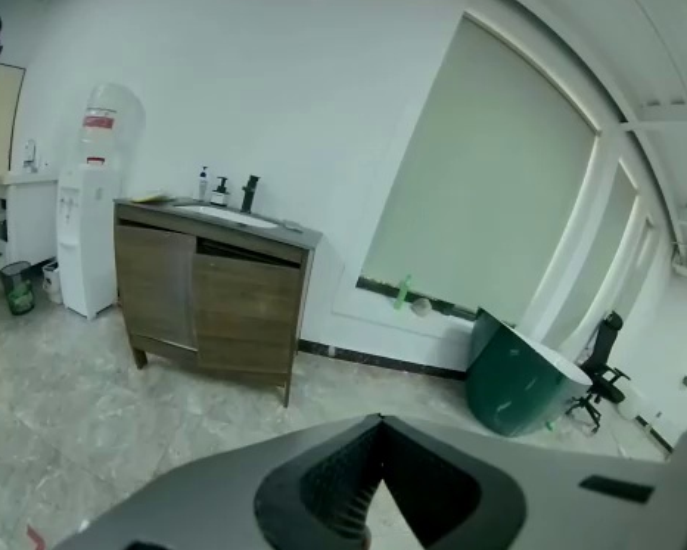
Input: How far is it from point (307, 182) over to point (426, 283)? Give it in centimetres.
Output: 98.1
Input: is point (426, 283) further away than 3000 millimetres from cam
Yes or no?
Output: No
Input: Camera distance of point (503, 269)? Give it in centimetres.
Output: 142.3
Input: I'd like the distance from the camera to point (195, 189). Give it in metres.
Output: 1.107
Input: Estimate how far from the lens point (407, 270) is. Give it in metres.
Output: 1.427
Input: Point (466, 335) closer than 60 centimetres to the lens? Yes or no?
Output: No
